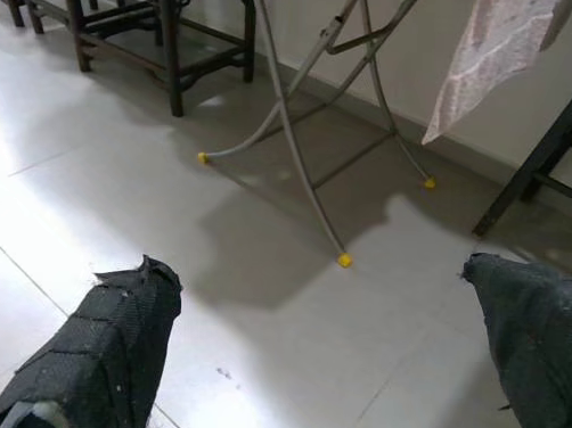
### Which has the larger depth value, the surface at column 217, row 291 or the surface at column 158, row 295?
surface at column 217, row 291

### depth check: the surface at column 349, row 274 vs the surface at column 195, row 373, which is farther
surface at column 349, row 274

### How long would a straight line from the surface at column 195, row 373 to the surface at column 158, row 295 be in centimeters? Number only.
89.0

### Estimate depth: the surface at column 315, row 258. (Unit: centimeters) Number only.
116.1

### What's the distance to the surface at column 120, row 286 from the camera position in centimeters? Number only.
8.3

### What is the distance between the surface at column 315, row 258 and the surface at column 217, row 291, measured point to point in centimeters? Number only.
26.0

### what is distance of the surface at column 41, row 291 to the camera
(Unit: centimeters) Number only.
101.9

